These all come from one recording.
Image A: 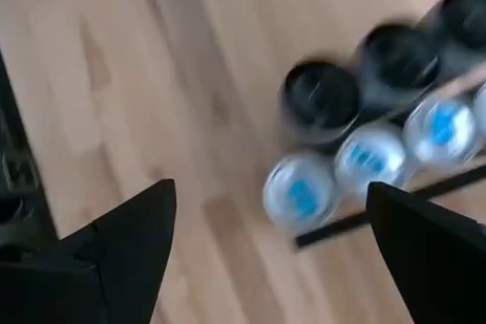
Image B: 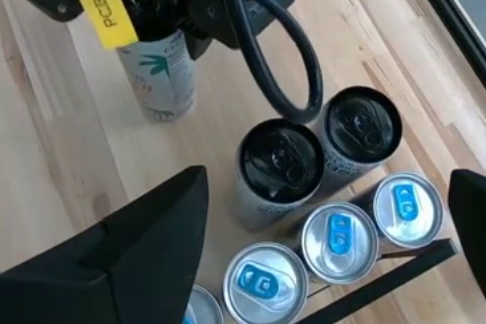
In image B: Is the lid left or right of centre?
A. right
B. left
A. right
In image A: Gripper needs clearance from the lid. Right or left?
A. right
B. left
B. left
